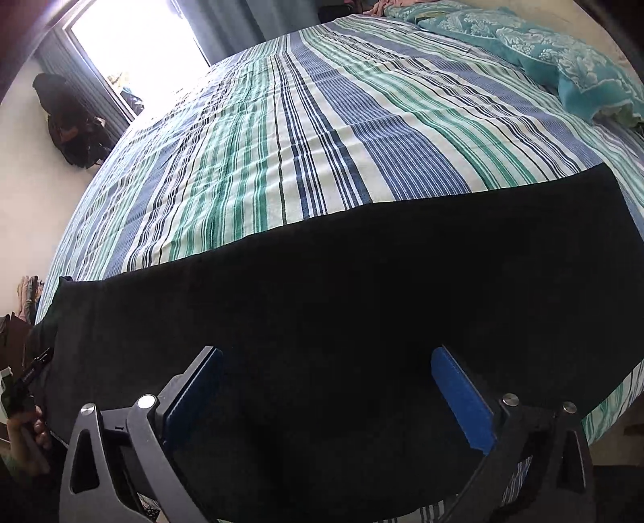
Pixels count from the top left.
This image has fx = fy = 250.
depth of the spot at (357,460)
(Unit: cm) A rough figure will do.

around 9 cm

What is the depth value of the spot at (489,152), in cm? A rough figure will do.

around 16 cm

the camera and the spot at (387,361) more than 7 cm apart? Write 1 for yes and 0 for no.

1

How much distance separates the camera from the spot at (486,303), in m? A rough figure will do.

around 0.11 m

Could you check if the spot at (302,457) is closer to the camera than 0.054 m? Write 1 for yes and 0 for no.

0

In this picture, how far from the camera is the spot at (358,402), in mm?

around 108 mm

